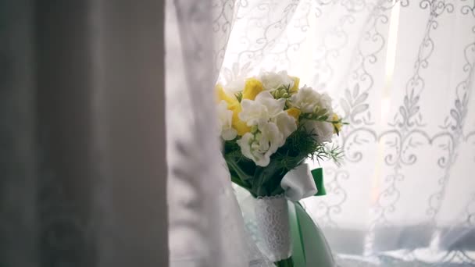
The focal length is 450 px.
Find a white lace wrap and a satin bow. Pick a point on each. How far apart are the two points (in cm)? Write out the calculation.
White lace wrap: pixel (274, 226), depth ≈ 72.2 cm
Satin bow: pixel (303, 183), depth ≈ 68.9 cm
Offset in the image plane ≈ 8.5 cm
Depth offset = 72.2 − 68.9 = 3.3 cm
Total distance = √(offset in the image plane² + depth offset²) = √(8.5² + 3.3²) = 9.1 cm
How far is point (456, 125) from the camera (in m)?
0.889
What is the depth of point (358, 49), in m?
0.865
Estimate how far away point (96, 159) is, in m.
0.509
